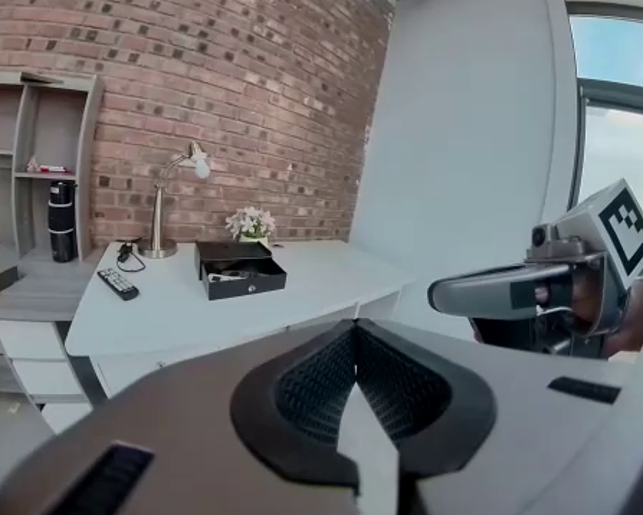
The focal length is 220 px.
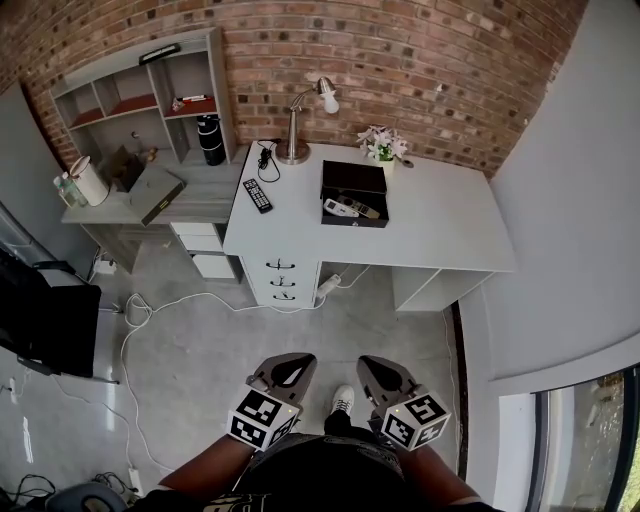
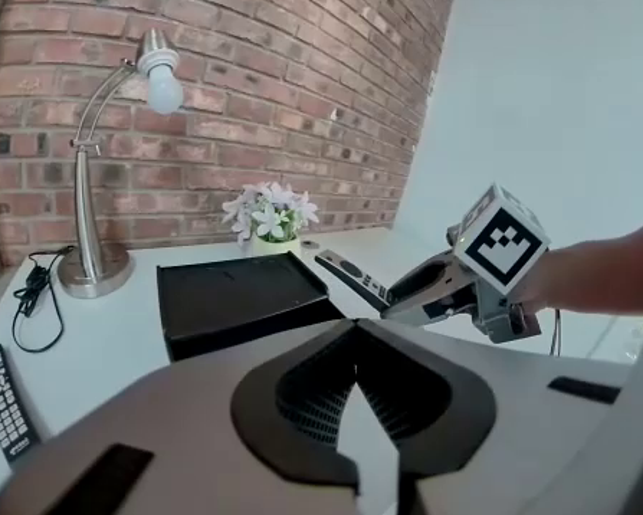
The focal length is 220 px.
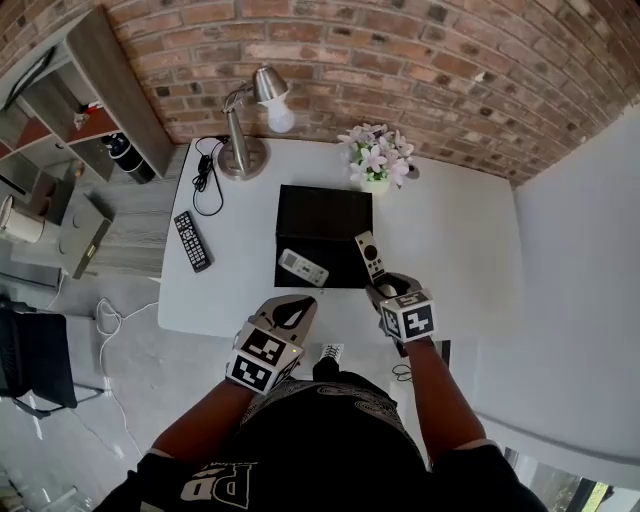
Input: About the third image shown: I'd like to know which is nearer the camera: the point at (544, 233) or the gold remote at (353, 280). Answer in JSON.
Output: {"result": "point at (544, 233)"}
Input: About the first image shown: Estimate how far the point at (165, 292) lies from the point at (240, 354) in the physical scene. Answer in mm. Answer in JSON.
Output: {"result_mm": 624}
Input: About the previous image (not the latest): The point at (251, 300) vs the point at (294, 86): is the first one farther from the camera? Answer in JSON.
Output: {"result": false}
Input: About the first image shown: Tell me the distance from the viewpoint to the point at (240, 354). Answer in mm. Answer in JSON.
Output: {"result_mm": 83}
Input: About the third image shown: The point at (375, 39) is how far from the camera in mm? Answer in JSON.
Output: {"result_mm": 474}
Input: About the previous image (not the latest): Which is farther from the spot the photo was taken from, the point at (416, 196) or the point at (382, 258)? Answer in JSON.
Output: {"result": "point at (416, 196)"}
